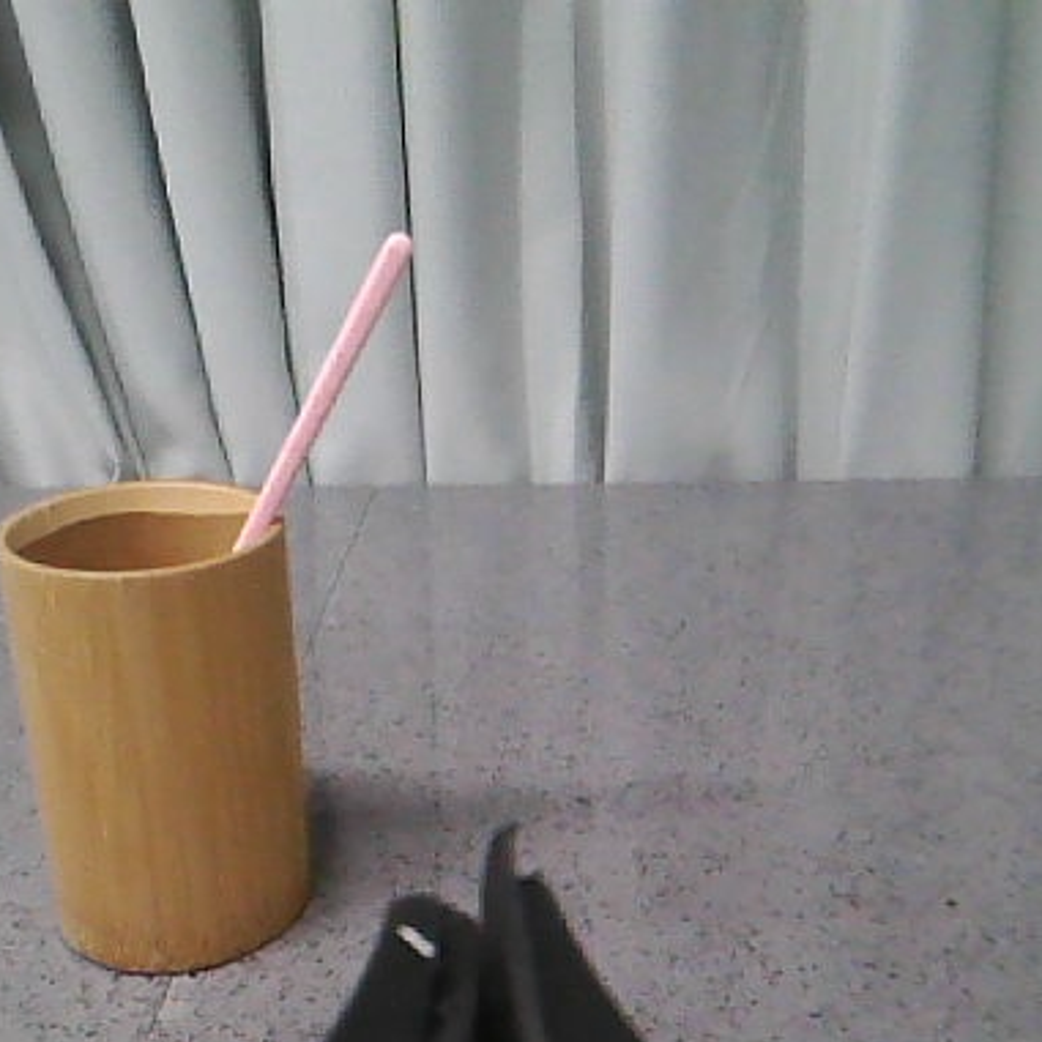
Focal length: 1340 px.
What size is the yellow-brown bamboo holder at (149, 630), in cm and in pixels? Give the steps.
True span ≈ 14.9 cm
Opposite edges: (128, 485), (214, 964)
Span in the image = √((214 − 128)² + (964 − 485)²) = 487 px
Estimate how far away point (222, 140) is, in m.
0.747
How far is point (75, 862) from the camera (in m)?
0.395
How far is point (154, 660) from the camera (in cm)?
36.2
